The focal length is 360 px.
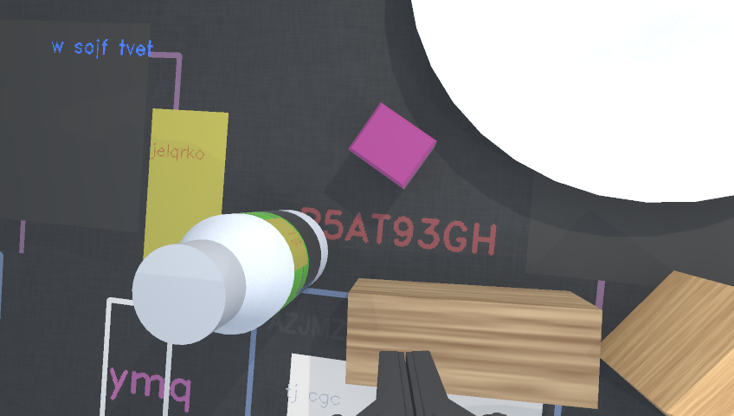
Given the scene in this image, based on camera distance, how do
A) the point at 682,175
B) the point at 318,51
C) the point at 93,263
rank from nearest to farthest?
the point at 682,175 → the point at 318,51 → the point at 93,263

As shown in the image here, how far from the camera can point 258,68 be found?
0.661ft

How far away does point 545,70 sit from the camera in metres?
0.177

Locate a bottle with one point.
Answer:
[228, 275]

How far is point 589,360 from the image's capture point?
0.500 feet

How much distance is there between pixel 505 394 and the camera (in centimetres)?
15.7

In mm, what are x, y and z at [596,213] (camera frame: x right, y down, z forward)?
(115, 3, 181)

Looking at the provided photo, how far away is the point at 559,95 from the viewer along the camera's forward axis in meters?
0.175

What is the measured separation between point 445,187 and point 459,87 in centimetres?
5.0

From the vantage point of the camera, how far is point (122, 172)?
8.40 inches

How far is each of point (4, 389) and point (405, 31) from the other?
0.324m

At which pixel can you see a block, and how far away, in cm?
(480,338), 15.8 cm

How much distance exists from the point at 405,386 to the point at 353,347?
5.2 centimetres

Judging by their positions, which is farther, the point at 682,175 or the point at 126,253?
the point at 126,253

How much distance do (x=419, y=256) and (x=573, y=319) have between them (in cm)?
7.4

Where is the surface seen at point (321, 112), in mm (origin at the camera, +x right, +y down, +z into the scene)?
(-25, -52, 197)

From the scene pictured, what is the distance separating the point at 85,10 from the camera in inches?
8.44

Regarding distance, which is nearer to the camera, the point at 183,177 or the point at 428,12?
the point at 428,12

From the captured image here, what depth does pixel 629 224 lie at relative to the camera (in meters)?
0.179
